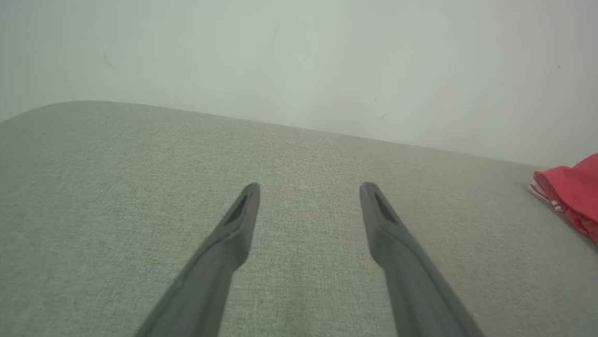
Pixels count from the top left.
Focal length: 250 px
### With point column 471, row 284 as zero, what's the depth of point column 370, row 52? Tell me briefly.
Point column 370, row 52 is 32.4 centimetres farther back.

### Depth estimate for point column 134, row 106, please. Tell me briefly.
39.4 centimetres from the camera.

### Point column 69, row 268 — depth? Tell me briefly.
I'd say 15.3 centimetres.

